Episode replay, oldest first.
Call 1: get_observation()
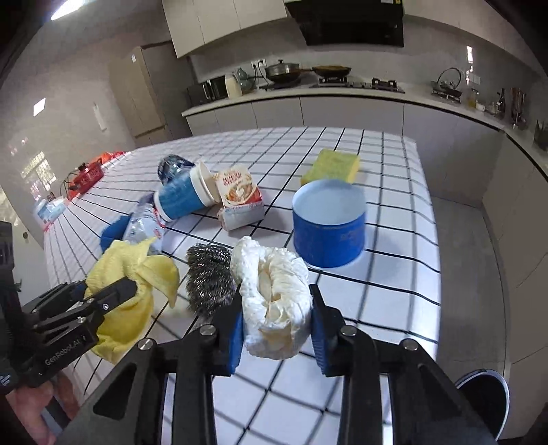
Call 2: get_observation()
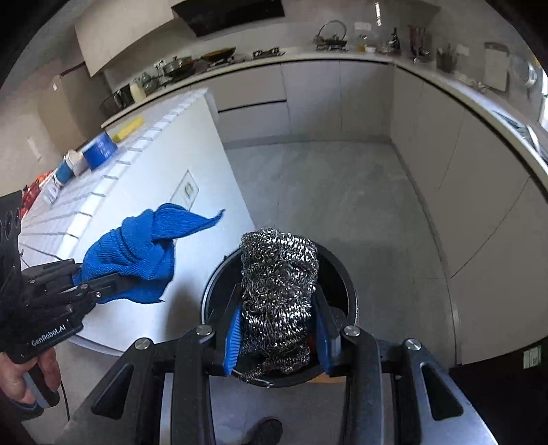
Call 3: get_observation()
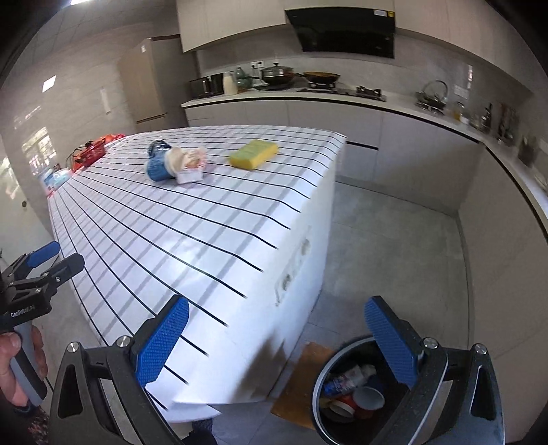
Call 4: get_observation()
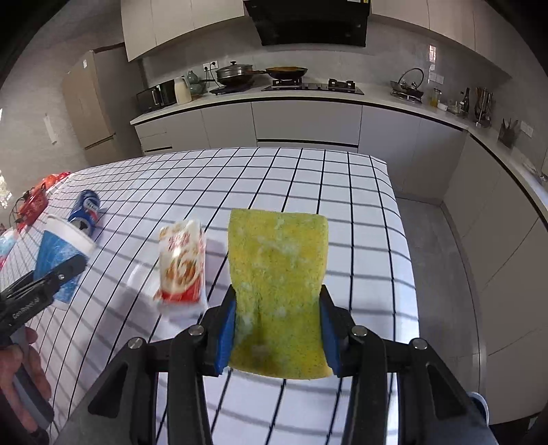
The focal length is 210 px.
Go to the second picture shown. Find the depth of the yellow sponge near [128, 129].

36.1 cm

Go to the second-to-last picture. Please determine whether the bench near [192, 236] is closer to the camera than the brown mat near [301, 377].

yes

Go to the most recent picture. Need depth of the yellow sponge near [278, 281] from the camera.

10.8 cm

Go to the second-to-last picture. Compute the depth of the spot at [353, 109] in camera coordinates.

126.0 cm

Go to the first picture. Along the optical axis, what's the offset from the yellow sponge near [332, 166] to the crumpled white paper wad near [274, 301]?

-17.6 cm

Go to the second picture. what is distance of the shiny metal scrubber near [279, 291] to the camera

8.7 cm

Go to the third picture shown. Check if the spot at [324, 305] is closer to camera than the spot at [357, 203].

yes

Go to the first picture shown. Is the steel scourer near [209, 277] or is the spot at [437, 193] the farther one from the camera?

the spot at [437, 193]

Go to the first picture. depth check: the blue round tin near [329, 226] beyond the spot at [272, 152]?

no

